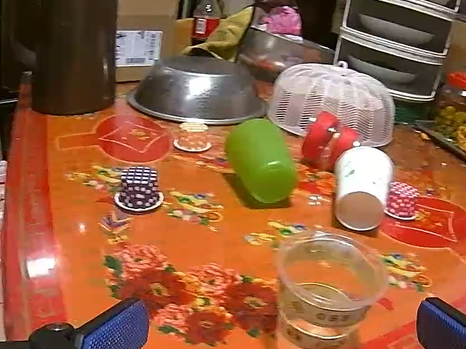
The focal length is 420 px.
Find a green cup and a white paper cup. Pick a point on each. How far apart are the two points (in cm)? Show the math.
Green cup: pixel (260, 160), depth ≈ 42.6 cm
White paper cup: pixel (361, 187), depth ≈ 41.3 cm
Difference in the image plane ≈ 10.6 cm
Depth difference = 42.6 - 41.3 = 1.3 cm
Straight-line distance = √(difference in the image plane² + depth difference²) = √(10.6² + 1.3²) = 10.7 cm
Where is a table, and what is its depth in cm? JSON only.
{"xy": [58, 234], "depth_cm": 34.4}
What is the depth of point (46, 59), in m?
0.53
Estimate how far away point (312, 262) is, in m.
0.28
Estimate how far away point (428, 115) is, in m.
0.83
